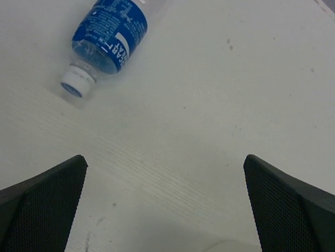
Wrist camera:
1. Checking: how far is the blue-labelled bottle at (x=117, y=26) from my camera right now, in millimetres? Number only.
278
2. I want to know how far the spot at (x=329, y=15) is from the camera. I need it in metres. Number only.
0.524
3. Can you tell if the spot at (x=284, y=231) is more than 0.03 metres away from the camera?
Yes.
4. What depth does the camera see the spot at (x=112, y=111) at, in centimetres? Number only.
32.4
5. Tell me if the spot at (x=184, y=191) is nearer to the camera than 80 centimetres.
Yes.
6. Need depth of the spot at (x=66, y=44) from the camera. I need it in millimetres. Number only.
317
